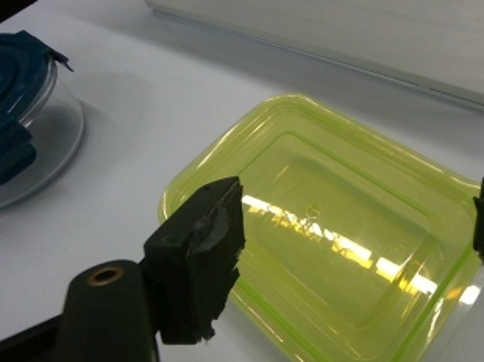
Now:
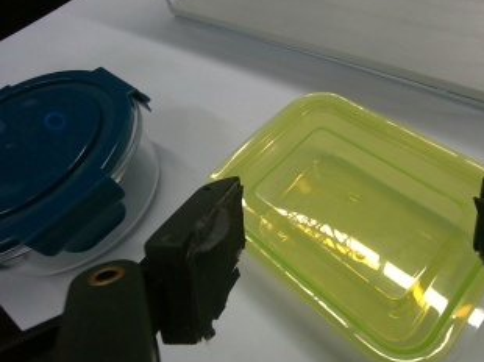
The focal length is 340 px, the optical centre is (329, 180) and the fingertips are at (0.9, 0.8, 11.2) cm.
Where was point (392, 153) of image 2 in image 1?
[363, 160]
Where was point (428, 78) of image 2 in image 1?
[409, 75]
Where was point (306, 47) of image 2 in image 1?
[284, 42]
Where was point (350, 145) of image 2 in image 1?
[320, 151]
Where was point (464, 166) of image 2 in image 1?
[435, 174]
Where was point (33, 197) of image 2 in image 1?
out of view
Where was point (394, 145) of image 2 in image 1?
[364, 151]
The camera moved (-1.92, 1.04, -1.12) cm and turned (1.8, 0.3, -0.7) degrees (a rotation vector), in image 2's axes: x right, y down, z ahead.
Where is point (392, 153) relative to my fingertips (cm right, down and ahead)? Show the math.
Same point in image 1: (363, 160)
Lens distortion: small
Corrected for the turn = (363, 160) rotated by (-1.8, -0.3, 0.7) degrees = (361, 171)
Disparity in x = 361 - 392 = -31 px
Pixels from centre = 361 - 329 = 32 px
Depth = (focal length * move right - pixels from centre * move ahead) / disparity = (340 * (-1.92) - 32 * (-1.12)) / (-31) = (-652.8 - (-35.84)) / (-31) = -616.96 / (-31) = 19.9 cm
Right of the camera = (x - centre x) * depth / focal length = (392 - 329) * 19.9 / 340 = 3.7 cm
Down from the camera = (y - centre y) * depth / focal length = (153 - 180) * 19.9 / 340 = -1.6 cm
Offset = (right, down, depth) - fingertips = (3.7, -1.6, 19.9) - (0.9, 0.8, 11.2) = (2.8, -2.4, 8.7) cm
Between the fingers? no
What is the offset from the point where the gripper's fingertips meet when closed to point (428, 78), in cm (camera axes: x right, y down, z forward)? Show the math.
Same point in image 1: (409, 75)
Lens distortion: small
Corrected for the turn = (409, 75) rotated by (-1.8, -0.3, 0.7) degrees = (408, 88)
Disparity in x = 408 - 428 = -20 px
Pixels from centre = 408 - 329 = 79 px
Depth = (focal length * move right - pixels from centre * move ahead) / disparity = (340 * (-1.92) - 79 * (-1.12)) / (-20) = (-652.8 - (-88.48)) / (-20) = -564.32 / (-20) = 28.2 cm
Right of the camera = (x - centre x) * depth / focal length = (428 - 329) * 28.2 / 340 = 8.2 cm
Down from the camera = (y - centre y) * depth / focal length = (78 - 180) * 28.2 / 340 = -8.5 cm
Offset = (right, down, depth) - fingertips = (8.2, -8.5, 28.2) - (0.9, 0.8, 11.2) = (7.3, -9.3, 17.0) cm
Between the fingers? no
